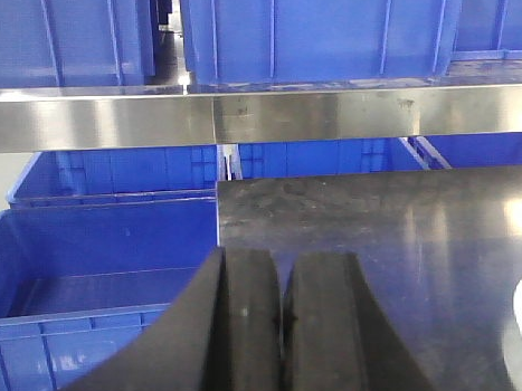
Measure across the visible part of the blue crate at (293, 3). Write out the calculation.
Physical span ≈ 31.9 cm
Edges: (181, 3), (459, 3)
Span in the image = 459 − 181 = 278 px
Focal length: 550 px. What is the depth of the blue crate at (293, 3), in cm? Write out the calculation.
Distance from the camera = focal length × physical span ÷ span in the image = 550 × 31.9 ÷ 278 = 63.1 cm
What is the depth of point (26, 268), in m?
1.103
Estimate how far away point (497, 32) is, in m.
0.763
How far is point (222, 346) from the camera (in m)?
0.087
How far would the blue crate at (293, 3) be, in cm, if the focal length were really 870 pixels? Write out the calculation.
Distance from the camera = focal length × physical span ÷ span in the image = 870 × 31.9 ÷ 278 = 99.8 cm
